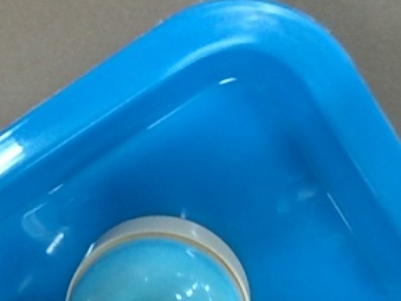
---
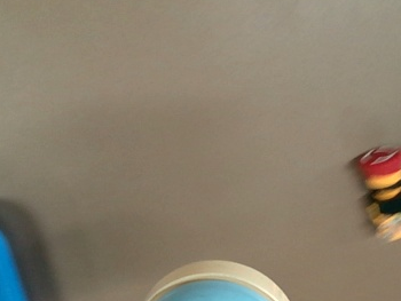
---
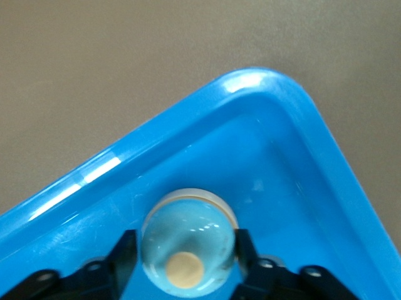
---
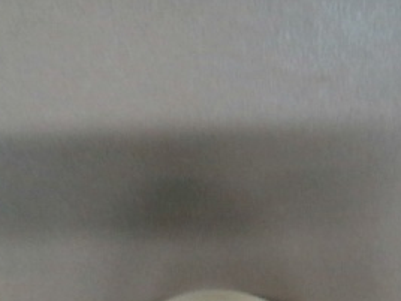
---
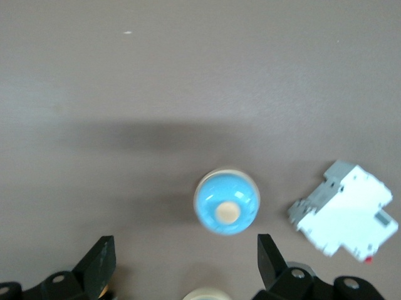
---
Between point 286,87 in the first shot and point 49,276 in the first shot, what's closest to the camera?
point 286,87 in the first shot
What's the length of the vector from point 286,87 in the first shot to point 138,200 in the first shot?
65 millimeters
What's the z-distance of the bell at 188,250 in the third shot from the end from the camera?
128 millimeters
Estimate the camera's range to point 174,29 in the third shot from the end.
158 millimeters
